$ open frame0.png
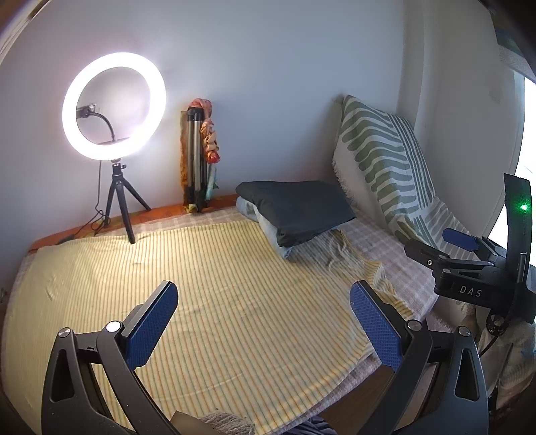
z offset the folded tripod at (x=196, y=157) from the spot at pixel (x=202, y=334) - 250 mm
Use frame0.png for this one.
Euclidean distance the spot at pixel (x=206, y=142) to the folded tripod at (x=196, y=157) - 51 mm
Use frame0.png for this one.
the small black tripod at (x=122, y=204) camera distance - 443 mm
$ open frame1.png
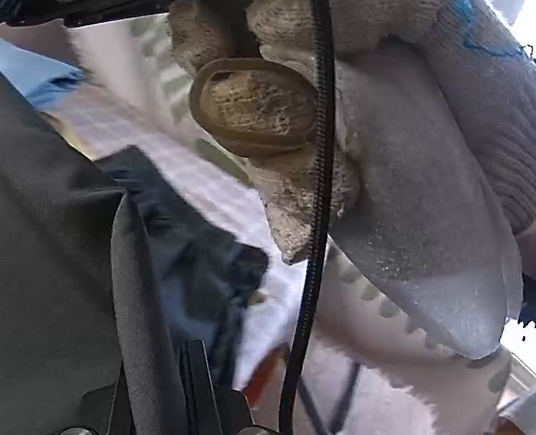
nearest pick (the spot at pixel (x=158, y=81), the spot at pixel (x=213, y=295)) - The spot at pixel (x=213, y=295)
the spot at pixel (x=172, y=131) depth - 658 mm
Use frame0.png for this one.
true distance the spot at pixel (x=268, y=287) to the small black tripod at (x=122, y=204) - 417 mm
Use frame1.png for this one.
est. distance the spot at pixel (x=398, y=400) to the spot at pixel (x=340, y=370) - 190 mm
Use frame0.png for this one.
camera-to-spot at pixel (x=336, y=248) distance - 512 mm
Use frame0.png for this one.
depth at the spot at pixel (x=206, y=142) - 520 mm
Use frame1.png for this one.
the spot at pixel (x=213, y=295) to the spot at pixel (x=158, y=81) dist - 490 mm
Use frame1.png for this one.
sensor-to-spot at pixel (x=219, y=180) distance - 621 mm
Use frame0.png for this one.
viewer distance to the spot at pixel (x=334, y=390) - 216 mm
